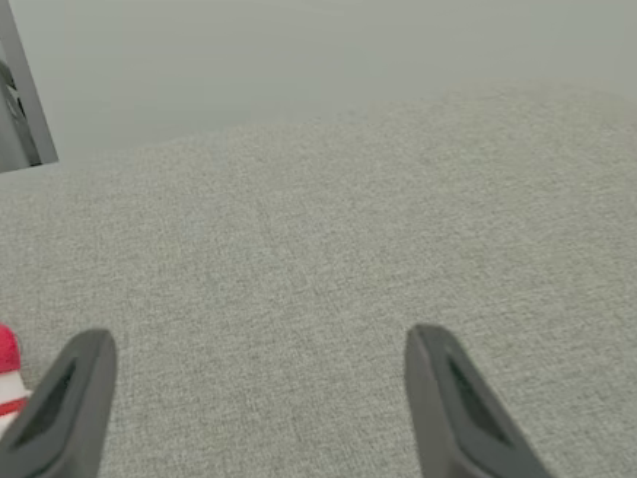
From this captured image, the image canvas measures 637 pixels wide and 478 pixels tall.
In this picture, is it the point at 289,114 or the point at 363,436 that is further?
the point at 289,114

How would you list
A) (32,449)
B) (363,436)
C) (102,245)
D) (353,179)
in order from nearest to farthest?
(32,449), (363,436), (102,245), (353,179)

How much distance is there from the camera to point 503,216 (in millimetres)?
320

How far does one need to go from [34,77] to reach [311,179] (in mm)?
430

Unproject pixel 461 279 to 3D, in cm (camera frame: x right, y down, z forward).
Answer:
(5.3, 1.6, 28.1)

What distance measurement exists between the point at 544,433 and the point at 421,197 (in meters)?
0.149

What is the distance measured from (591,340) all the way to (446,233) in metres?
0.080

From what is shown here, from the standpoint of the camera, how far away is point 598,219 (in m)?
0.316

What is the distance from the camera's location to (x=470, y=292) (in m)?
0.274

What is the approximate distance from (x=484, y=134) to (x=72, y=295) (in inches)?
9.34

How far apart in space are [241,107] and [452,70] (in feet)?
0.730

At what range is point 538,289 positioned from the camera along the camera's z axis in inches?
10.81

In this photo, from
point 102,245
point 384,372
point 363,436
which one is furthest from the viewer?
point 102,245

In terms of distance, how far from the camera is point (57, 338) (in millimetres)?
256

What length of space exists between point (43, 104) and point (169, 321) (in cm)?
50.3

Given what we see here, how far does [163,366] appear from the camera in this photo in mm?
242

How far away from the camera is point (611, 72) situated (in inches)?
32.28

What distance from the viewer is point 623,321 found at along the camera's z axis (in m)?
0.258

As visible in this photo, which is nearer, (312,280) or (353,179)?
(312,280)

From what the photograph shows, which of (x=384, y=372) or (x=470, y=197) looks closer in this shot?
(x=384, y=372)

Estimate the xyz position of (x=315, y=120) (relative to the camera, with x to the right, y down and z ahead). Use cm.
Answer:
(-0.4, -7.3, 45.6)

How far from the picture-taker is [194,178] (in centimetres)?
38.1

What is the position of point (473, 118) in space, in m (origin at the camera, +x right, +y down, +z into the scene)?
(0.086, -0.068, 0.429)
